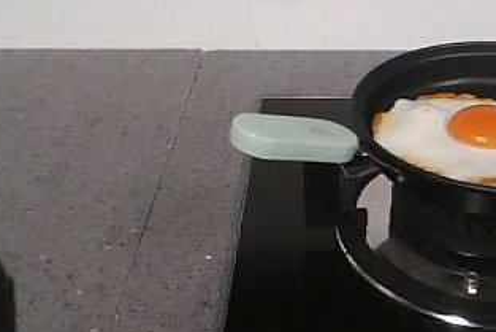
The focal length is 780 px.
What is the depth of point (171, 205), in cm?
50.6
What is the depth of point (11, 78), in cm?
66.3
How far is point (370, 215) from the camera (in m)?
0.467
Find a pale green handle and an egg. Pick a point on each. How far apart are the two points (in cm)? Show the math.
Pale green handle: pixel (265, 135), depth ≈ 35.5 cm
Egg: pixel (469, 138), depth ≈ 42.5 cm
Gap across the image ≈ 10.8 cm
Depth gap = 42.5 - 35.5 = 7.0 cm
Total distance = sqrt(gap across the image^2 + depth gap^2) = sqrt(10.8^2 + 7.0^2) = 12.9 cm
